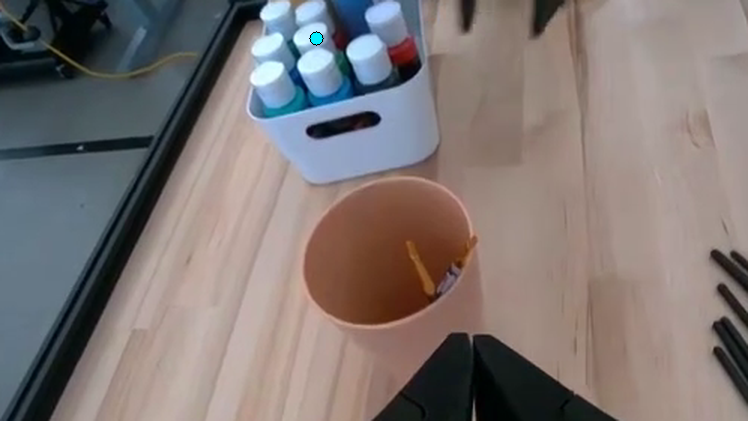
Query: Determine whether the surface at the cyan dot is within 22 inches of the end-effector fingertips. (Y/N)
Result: Y.
